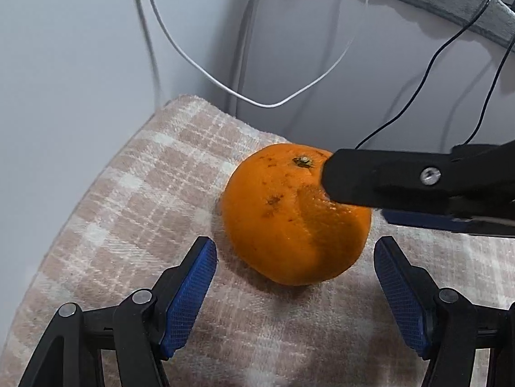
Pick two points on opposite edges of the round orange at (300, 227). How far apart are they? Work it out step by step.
Real size ≈ 6.5 cm
Endpoints: (250, 156), (335, 276)
Size in the image = sqrt((335 - 250)^2 + (276 - 156)^2) = 147 px
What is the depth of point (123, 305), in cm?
6.5
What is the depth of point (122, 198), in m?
0.13
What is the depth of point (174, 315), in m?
0.07
